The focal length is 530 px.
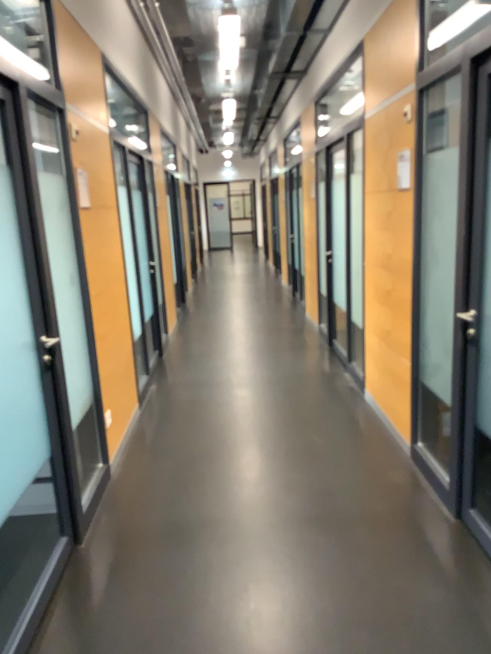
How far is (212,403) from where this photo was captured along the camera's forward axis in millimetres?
4285

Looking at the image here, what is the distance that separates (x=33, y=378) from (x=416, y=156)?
85.5 inches

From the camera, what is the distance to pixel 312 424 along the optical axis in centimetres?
378

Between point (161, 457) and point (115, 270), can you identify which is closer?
point (161, 457)

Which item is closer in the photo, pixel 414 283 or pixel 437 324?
pixel 437 324

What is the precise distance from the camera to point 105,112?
3.61 m

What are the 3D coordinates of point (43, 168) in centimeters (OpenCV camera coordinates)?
(-95, -71, 252)

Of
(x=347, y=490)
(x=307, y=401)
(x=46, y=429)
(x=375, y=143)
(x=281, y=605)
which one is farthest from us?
(x=307, y=401)

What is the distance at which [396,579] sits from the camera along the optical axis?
86.0 inches

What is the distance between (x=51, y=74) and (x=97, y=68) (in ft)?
3.23

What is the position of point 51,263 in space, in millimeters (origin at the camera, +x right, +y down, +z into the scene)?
(-907, -266, 2506)

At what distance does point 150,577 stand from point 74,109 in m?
2.48

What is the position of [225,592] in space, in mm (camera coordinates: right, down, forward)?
(-78, 1101, 2152)

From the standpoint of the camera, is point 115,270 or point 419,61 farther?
point 115,270

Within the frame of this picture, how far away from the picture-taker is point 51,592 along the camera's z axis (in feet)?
7.14

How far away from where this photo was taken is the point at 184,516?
107 inches

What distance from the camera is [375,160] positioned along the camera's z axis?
3.54 m

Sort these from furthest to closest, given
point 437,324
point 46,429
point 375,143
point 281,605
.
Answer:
point 375,143 > point 437,324 > point 46,429 > point 281,605

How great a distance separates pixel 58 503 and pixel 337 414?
7.20 ft

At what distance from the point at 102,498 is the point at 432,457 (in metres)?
1.79

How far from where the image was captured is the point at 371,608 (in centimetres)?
204

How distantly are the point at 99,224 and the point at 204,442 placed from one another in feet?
5.18

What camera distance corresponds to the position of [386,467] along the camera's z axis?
3111 millimetres
